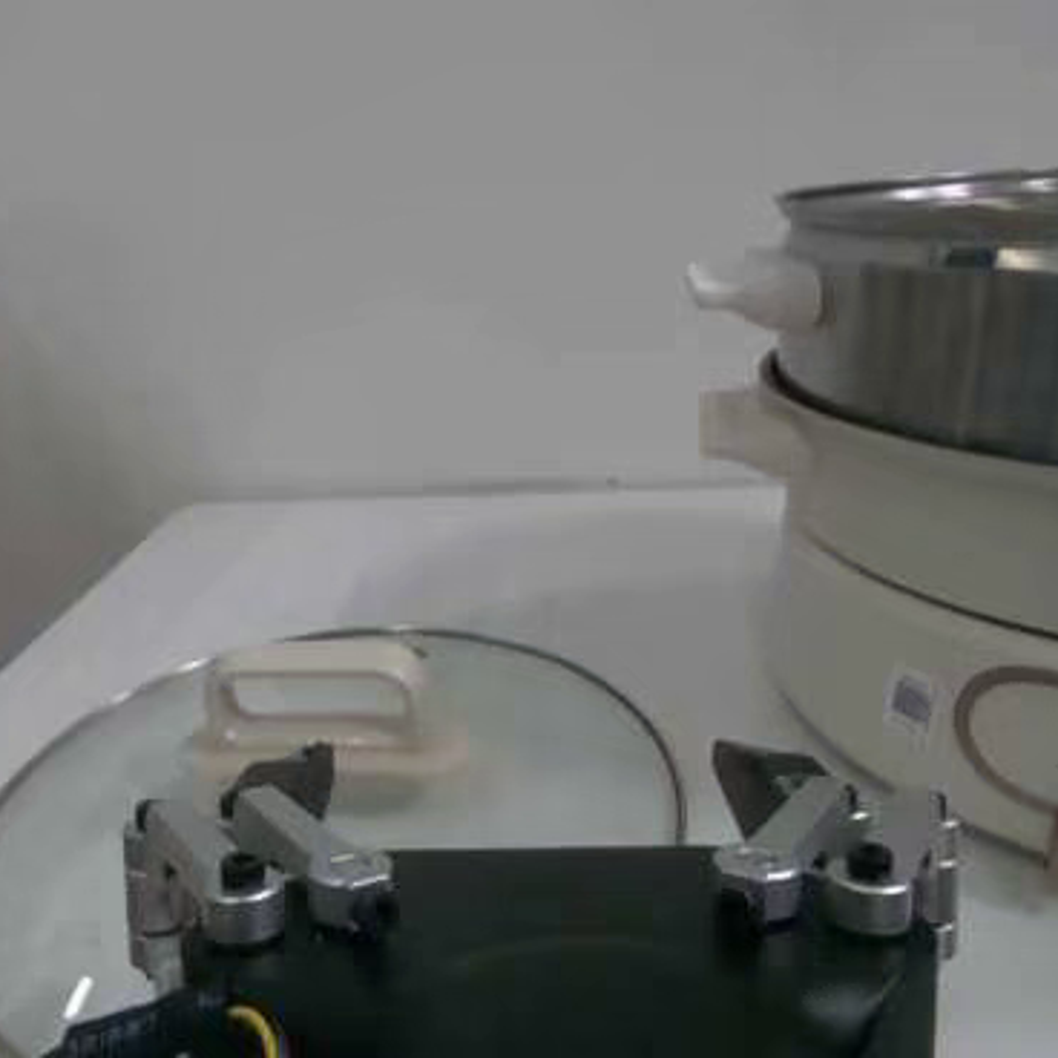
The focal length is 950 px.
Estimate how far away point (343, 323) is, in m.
0.702
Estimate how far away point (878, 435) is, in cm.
31.7
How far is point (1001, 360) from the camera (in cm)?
27.9
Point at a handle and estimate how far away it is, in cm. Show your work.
Location: (766, 286)
Edge pixels: (688, 290), (820, 290)
Size in pixels = 820 - 688 = 132 px
Actual size ~ 4.7 cm
Distance from the camera = focal length * actual size / size in pixels = 950 * 4.7 / 132 = 33.8 cm
